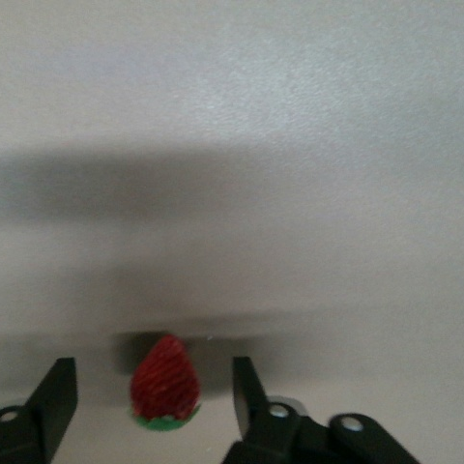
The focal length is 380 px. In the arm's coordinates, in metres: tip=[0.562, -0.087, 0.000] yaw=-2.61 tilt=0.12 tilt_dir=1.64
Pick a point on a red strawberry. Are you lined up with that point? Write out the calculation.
Red strawberry: pixel (164, 387)
Where the gripper would land: (154, 369)
Error right in the picture ~ 0.005 m
Error up in the picture ~ 0.002 m
Picture right, in the arm's axes = (cos(yaw), sin(yaw)) = (cos(-2.61), sin(-2.61)) = (-0.862, -0.507)
Picture up, in the arm's axes = (-sin(yaw), cos(yaw)) = (0.507, -0.862)
Move = error right * picture right + error up * picture up = 0.005 * (-0.862, -0.507) + 0.002 * (0.507, -0.862) = (-0.003, -0.004) m
New position = tip + move = (0.562, -0.087) + (-0.003, -0.004) = (0.559, -0.091) m
Length of the move = sqrt((-0.003)**2 + (-0.004)**2) = 0.005 m
Lined up (within 0.02 m)? 0.005 < 0.02, so yes
